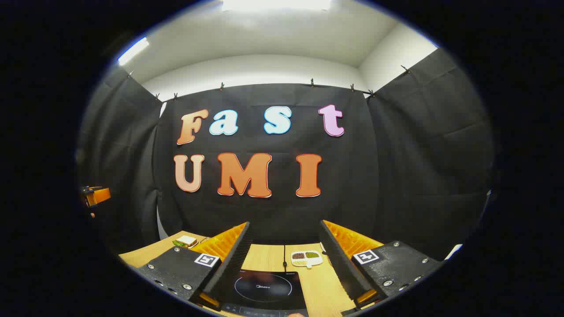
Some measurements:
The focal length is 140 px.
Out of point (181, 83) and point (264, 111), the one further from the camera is point (181, 83).
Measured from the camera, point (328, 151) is 91 centimeters away.
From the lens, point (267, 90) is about 104 centimeters away.
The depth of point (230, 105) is 98 centimeters.
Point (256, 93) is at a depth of 103 centimeters.
